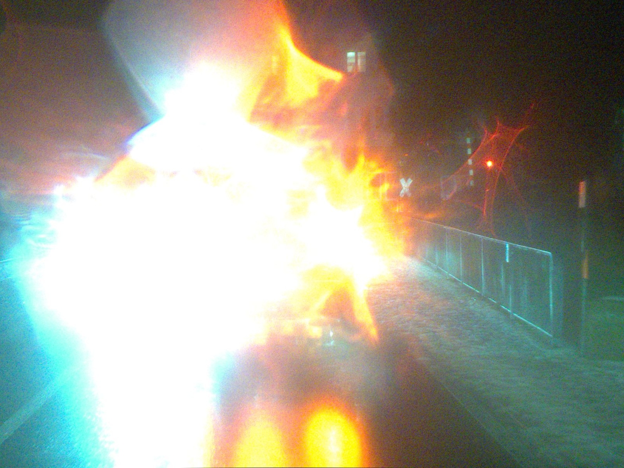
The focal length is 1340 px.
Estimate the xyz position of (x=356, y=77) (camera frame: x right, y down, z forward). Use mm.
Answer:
(2402, -8505, 72824)

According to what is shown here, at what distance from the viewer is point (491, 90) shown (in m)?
34.9

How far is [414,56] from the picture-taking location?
3400cm

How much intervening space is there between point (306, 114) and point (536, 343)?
6003 centimetres

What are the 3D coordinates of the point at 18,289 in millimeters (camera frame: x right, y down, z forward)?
(-5508, 1031, 24955)

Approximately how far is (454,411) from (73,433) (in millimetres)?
2763

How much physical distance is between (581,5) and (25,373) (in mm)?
23242

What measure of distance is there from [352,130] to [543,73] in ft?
115

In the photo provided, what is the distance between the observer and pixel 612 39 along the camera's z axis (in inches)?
1279

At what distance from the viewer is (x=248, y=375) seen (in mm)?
13337

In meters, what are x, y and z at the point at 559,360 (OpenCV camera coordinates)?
(2.31, 1.17, 12.48)

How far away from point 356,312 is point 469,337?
167cm

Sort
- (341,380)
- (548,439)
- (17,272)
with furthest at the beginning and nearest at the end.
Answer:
(17,272), (341,380), (548,439)

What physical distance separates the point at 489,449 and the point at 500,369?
3.67m

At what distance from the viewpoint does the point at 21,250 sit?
107 feet

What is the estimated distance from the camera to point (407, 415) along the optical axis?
31.7ft

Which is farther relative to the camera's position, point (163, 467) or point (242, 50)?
point (242, 50)

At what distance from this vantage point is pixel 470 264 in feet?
71.6

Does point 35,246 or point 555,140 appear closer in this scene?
point 555,140

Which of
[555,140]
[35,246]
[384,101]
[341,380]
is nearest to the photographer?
[341,380]

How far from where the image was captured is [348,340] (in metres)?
13.3

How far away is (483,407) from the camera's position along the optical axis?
9.94 metres

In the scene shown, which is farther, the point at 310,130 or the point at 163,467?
the point at 310,130
